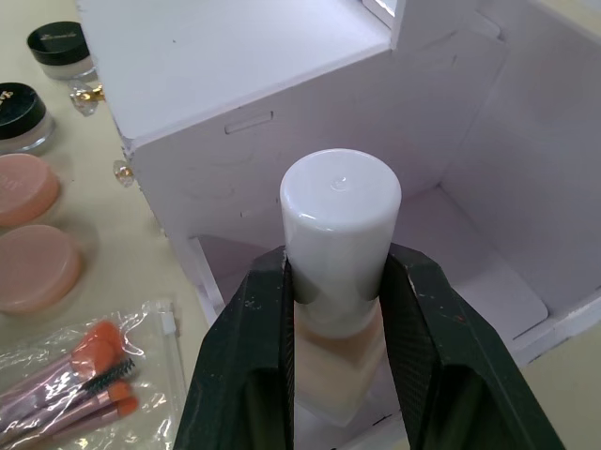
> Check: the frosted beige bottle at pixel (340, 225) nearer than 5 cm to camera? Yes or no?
No
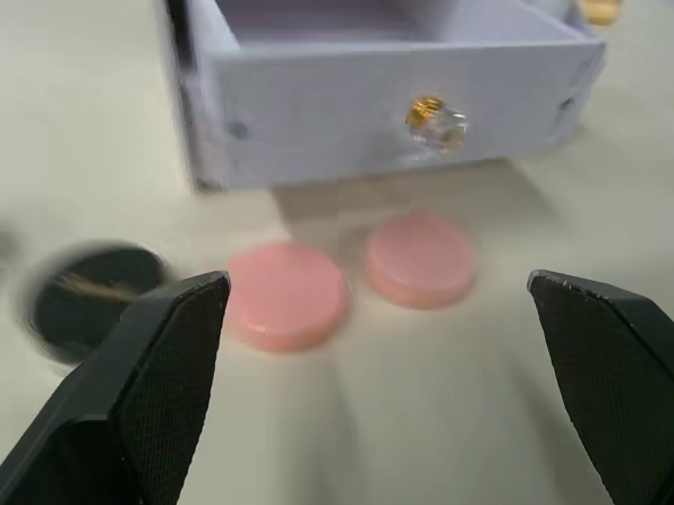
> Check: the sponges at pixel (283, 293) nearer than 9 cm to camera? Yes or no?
No
